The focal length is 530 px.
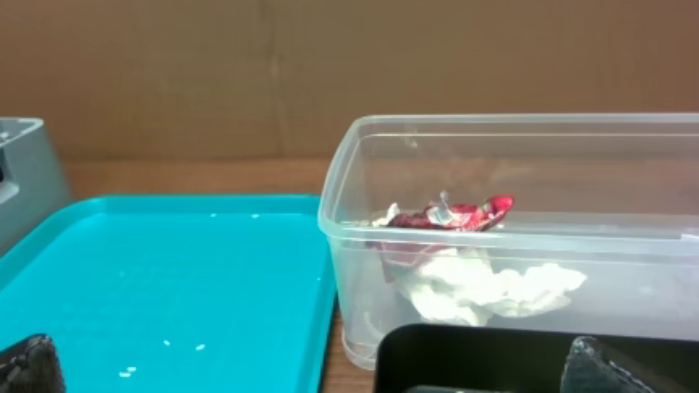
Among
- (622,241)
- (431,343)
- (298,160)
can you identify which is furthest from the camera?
(298,160)

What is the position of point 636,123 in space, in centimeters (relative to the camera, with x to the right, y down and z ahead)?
(22.6, -5.8, 42.8)

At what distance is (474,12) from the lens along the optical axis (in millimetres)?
549

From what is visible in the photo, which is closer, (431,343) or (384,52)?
(431,343)

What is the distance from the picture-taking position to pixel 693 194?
45.3cm

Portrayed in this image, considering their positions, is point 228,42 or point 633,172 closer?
point 633,172

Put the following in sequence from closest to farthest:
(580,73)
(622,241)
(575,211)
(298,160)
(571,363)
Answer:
(571,363)
(622,241)
(575,211)
(580,73)
(298,160)

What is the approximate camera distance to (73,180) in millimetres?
634

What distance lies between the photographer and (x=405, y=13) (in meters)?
0.557

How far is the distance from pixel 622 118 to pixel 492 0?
0.192 metres

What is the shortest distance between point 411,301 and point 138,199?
345 millimetres

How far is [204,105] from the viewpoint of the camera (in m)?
0.634

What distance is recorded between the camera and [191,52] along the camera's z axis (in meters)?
0.601

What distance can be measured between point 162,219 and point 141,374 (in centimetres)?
21.6

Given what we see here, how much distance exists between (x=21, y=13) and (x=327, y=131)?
40.2 cm

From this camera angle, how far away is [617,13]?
0.537 metres

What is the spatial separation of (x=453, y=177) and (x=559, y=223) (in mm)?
102

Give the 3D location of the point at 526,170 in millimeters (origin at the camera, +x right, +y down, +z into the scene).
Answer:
(150, -23, 460)

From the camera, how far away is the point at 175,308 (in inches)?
15.67

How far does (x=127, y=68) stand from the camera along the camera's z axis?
62.1cm

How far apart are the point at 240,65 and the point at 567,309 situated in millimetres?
441

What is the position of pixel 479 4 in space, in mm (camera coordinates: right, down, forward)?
(134, -199, 544)

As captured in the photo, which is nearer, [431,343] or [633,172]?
[431,343]
